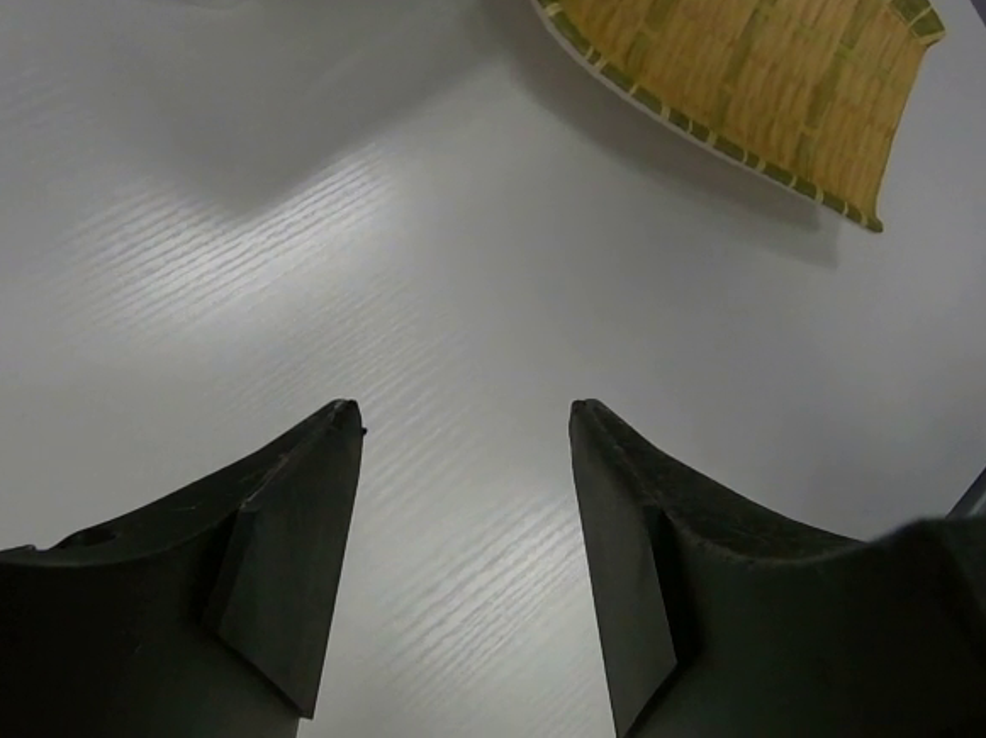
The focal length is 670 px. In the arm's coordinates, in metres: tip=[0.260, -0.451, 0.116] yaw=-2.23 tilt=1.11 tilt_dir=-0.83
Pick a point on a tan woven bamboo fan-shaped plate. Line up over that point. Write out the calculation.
Tan woven bamboo fan-shaped plate: at (776, 41)
Spot straight below the gripper: (383, 434)
Offset right in the picture ~ 0.182 m
Offset up in the picture ~ 0.189 m
Picture right, in the arm's axes = (cos(yaw), sin(yaw)) = (cos(-2.23), sin(-2.23)) = (-0.612, -0.790)
Picture up, in the arm's axes = (-sin(yaw), cos(yaw)) = (0.790, -0.612)
Move = offset right * picture right + offset up * picture up = 0.182 * (-0.612, -0.790) + 0.189 * (0.790, -0.612) = (0.038, -0.259) m
Target = tip + move = (0.260, -0.451) + (0.038, -0.259) = (0.298, -0.710) m
Length of the move = sqrt(0.038**2 + (-0.259)**2) = 0.262 m
Lined up already (within 0.02 m)? 0.262 >= 0.02, so no
